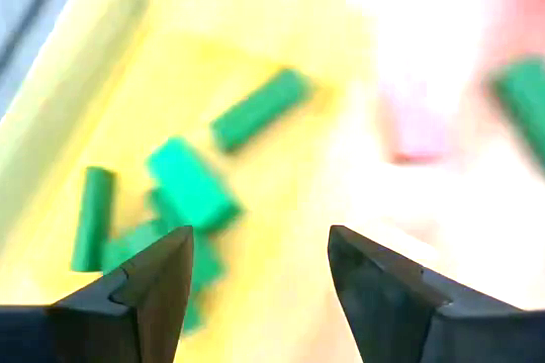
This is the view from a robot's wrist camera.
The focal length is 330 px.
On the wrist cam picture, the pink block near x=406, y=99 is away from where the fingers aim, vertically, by 36 mm up.
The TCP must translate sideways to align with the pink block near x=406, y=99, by 96 mm to the right.
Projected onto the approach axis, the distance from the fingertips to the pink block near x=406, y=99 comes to 111 mm.
